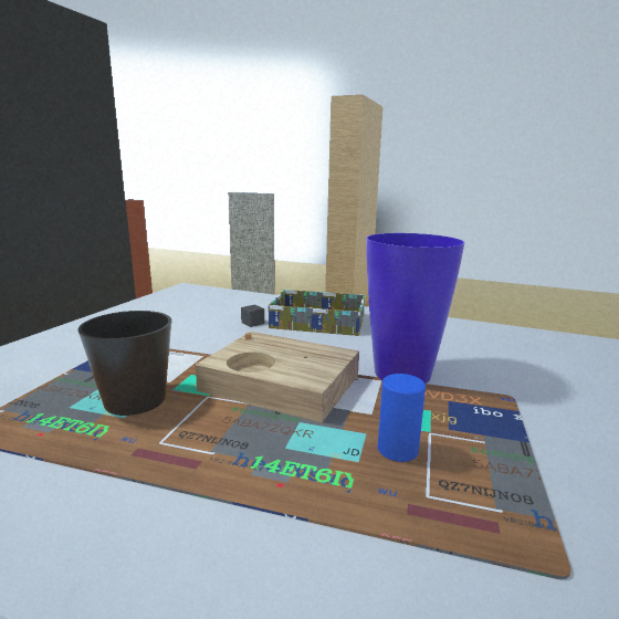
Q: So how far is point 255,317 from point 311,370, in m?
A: 0.23
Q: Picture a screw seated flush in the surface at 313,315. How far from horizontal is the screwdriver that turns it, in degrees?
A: 0
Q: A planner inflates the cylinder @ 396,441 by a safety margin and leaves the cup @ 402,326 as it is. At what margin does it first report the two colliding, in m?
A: 0.09
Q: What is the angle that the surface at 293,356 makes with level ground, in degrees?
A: 0
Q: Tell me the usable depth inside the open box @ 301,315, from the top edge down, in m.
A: 0.03
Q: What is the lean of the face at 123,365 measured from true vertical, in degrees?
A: 9
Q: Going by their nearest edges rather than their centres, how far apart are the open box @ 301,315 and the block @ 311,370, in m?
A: 0.10
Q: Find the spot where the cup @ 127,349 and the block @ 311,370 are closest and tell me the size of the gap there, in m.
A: 0.03
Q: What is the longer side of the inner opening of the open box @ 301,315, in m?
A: 0.13
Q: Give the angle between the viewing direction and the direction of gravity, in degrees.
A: 72
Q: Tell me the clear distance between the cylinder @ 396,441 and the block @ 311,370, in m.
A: 0.06
